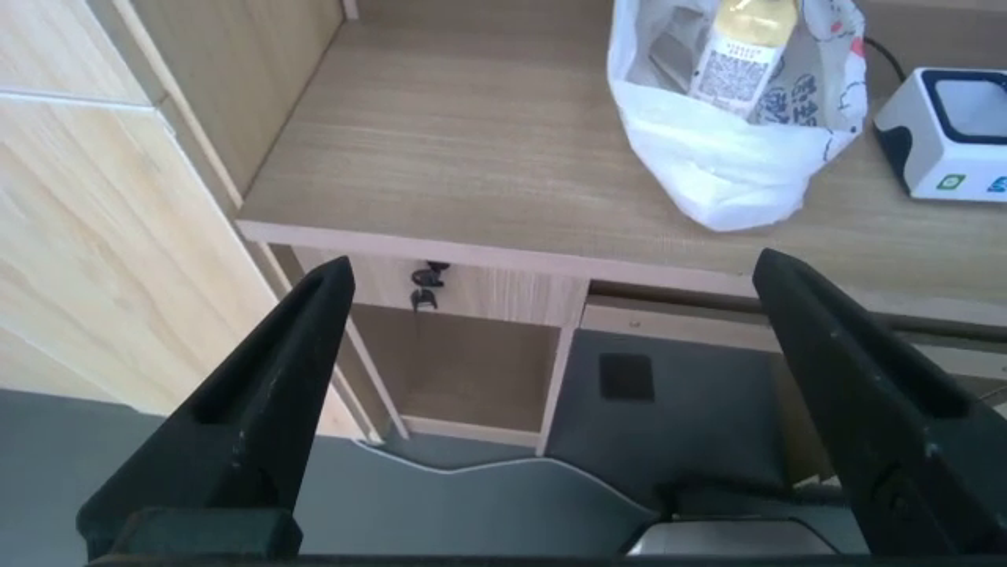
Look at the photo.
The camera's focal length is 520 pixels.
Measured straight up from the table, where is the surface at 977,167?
Its height is 4.2 centimeters.

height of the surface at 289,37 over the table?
Its height is 5.3 centimeters.

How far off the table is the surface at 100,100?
It's 11.0 centimeters up.

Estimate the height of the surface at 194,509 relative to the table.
Its height is 27.2 centimeters.

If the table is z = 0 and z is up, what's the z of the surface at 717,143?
Its height is 7.0 centimeters.

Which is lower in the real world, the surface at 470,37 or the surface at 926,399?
The surface at 470,37 is lower.

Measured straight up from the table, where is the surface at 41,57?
It's 14.0 centimeters up.

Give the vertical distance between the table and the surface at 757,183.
It's 4.4 centimeters up.

